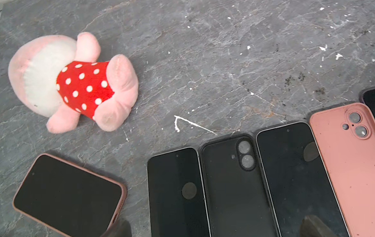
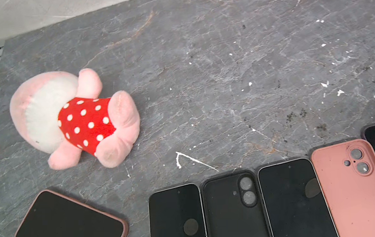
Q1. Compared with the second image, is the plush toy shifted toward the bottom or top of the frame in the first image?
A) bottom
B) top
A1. B) top

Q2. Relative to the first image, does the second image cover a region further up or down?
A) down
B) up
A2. B) up

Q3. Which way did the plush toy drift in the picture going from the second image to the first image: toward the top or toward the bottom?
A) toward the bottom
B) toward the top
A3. B) toward the top

